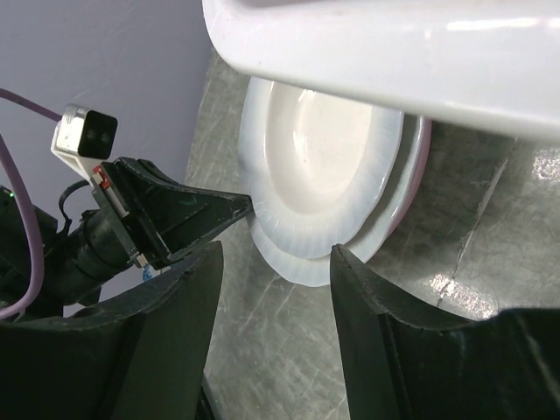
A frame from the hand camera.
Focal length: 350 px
Operator: Could you estimate how far the point at [514, 267] is from the camera? Use inches. Just the number.
Robot: 6.8
Operator: Looking at this photo, is the point at [497, 153] or the point at [409, 278] farther from where the picture was taken?
Robot: point at [409, 278]
Operator: Does the point at [534, 290] lie farther from the camera than the point at [98, 308]?
Robot: yes
Operator: What's the camera depth reading for the point at [353, 292]? Use inches. Just the number.
Robot: 3.7
Operator: i need the depth for the point at [358, 291]
Use inches. Just the number.
Robot: 3.6
Operator: Kindly provide the distance between the point at [514, 267] and the point at [534, 290]. Use inches. Just the number.
Robot: 0.5
